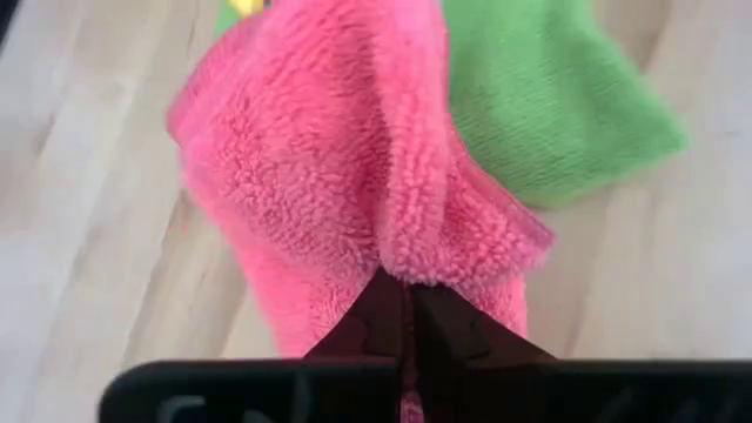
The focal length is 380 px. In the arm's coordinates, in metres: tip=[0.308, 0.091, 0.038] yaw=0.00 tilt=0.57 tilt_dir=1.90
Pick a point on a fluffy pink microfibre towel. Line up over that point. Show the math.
Fluffy pink microfibre towel: at (341, 187)
Where the gripper would land: (422, 280)
Offset right in the picture ≈ -0.016 m
Offset up in the picture ≈ 0.024 m
Picture right, in the arm's axes = (cos(yaw), sin(yaw)) = (cos(0.00), sin(0.00)) = (1.000, 0.000)
Picture up, in the arm's axes = (-sin(yaw), cos(yaw)) = (0.000, 1.000)
Move = offset right × picture right + offset up × picture up = -0.016 × (1.000, 0.000) + 0.024 × (0.000, 1.000) = (-0.016, 0.024) m
New position = tip + move = (0.308, 0.091) + (-0.016, 0.024) = (0.292, 0.115) m
Length of the move = √((-0.016)² + 0.024²) = 0.029 m
Already lined up (within 0.02 m)? 0.029 ≥ 0.02, so no
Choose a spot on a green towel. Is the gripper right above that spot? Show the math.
Green towel: at (562, 121)
Where the gripper would land: (422, 280)
Offset right in the picture ≈ 0.054 m
Offset up in the picture ≈ 0.057 m
Picture right, in the arm's axes = (cos(yaw), sin(yaw)) = (cos(0.00), sin(0.00)) = (1.000, 0.000)
Picture up, in the arm's axes = (-sin(yaw), cos(yaw)) = (0.000, 1.000)
Move = offset right × picture right + offset up × picture up = 0.054 × (1.000, 0.000) + 0.057 × (0.000, 1.000) = (0.054, 0.057) m
New position = tip + move = (0.308, 0.091) + (0.054, 0.057) = (0.362, 0.148) m
Length of the move = √(0.054² + 0.057²) = 0.079 m
Lined up (within 0.02 m)? 0.079 ≥ 0.02, so no
